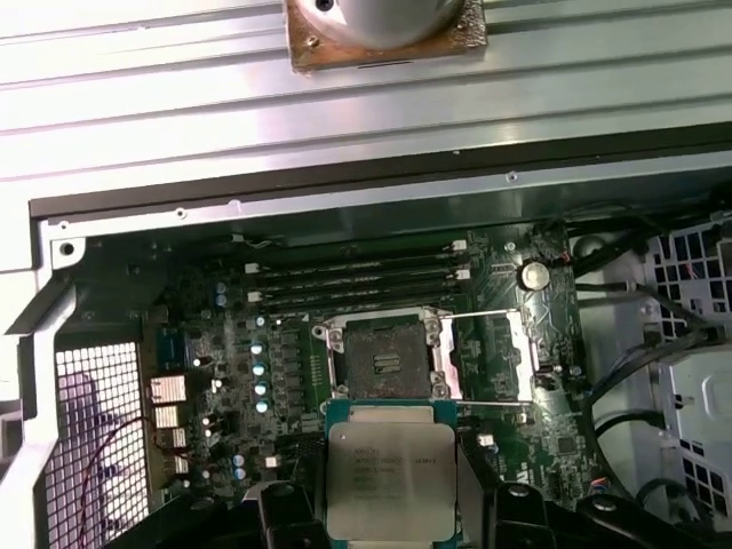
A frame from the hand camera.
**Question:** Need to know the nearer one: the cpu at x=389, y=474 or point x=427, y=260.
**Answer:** the cpu at x=389, y=474

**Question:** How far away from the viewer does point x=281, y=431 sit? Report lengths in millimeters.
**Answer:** 326 millimeters

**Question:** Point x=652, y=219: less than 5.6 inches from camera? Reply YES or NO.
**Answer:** NO

